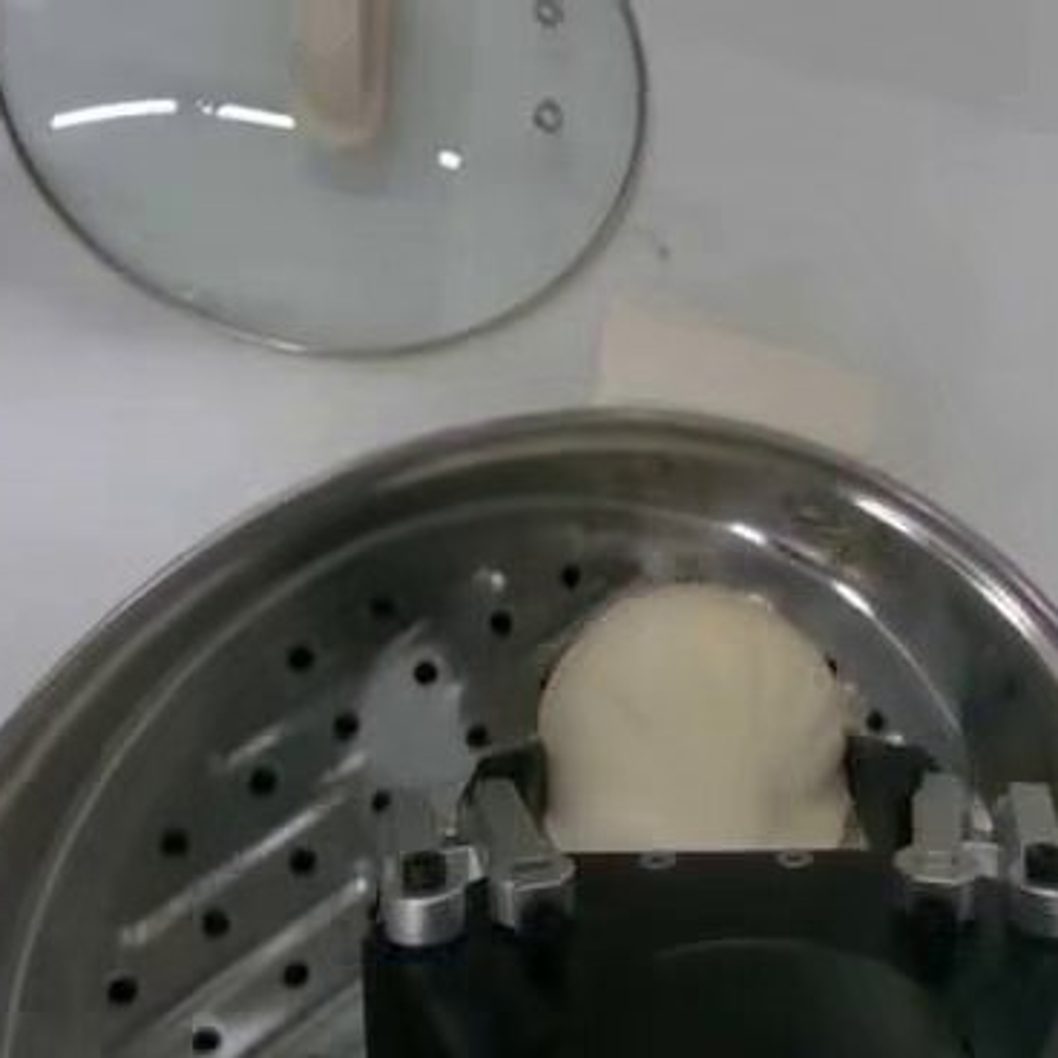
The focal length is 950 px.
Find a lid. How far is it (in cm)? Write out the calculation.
Position in the image: (343, 168)
Edge pixels: (33, 175), (631, 175)
Span in pixels = 631 - 33 = 598 px
Real span ≈ 26.2 cm
Distance = focal length * real span / span in pixels = 950 * 26.2 / 598 = 41.6 cm
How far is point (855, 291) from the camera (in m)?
0.488
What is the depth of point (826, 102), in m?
0.501
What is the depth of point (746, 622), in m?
0.231
